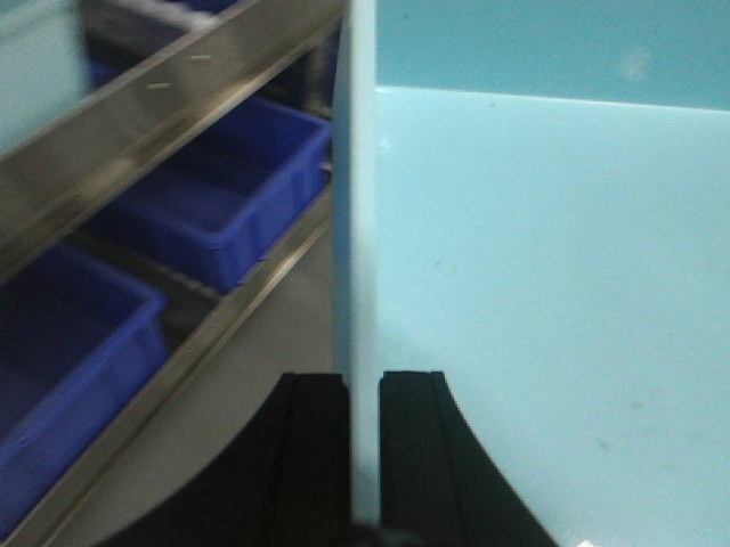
- Is the pale cyan-blue bin near <548, 286> at less than 10 cm from the camera? True or false?
- False
- Find the depth of the spot at pixel <274, 127>.
- Around 118.9 cm
- need distance the spot at pixel <675, 515> to the pale cyan-blue bin near <548, 286>
- Around 8.5 cm
- Need to know how much deeper the spot at pixel <202, 71> is than the spot at pixel <642, 516>.
- Around 42.7 cm
- need distance the spot at pixel <272, 121> to the spot at pixel <642, 516>
- Around 109.1 cm
- Taking the spot at pixel <130, 407> as the reference, how far behind it is the spot at pixel <272, 121> in depth?
- Around 27.6 cm
- Give me the depth of the spot at pixel <451, 293>.
- Around 21.8 cm
- Need depth of the spot at pixel <675, 515> from the camera.
- Around 18.3 cm
